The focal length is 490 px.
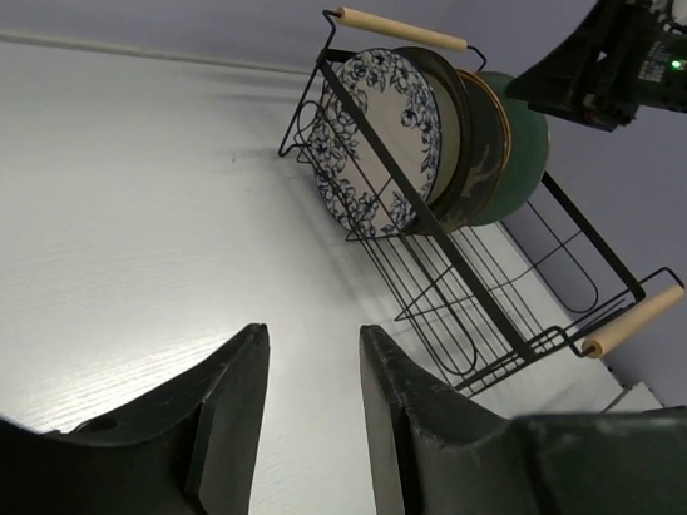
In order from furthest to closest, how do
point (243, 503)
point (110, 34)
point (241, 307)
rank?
point (110, 34), point (241, 307), point (243, 503)

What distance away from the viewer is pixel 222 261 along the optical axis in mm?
511

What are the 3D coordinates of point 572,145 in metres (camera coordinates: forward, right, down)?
(0.816, 0.374, -0.182)

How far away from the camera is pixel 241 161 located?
628 millimetres

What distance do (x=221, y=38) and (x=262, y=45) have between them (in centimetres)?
7.6

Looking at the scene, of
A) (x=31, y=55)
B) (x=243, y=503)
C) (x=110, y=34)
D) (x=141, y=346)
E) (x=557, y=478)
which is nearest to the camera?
(x=557, y=478)

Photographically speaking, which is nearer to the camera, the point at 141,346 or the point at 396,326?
the point at 141,346

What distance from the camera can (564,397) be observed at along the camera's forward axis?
0.661 meters

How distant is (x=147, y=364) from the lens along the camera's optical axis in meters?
0.401

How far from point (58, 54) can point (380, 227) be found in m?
0.438

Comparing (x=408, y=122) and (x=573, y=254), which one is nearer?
(x=408, y=122)

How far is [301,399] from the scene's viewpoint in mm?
455

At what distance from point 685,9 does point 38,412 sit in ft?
1.922

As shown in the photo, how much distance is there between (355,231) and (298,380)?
0.215 meters

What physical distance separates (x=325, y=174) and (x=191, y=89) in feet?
0.733

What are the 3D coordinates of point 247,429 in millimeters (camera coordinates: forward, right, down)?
(116, -23, 42)

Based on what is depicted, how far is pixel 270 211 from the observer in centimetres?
59.7

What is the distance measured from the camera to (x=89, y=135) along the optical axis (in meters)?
0.527

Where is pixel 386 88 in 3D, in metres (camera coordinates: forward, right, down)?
(0.544, 0.047, -0.184)

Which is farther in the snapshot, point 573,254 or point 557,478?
point 573,254

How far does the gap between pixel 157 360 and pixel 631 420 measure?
42.1cm

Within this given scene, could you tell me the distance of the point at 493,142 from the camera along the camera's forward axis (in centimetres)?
59.9

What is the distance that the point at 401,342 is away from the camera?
57.0 cm
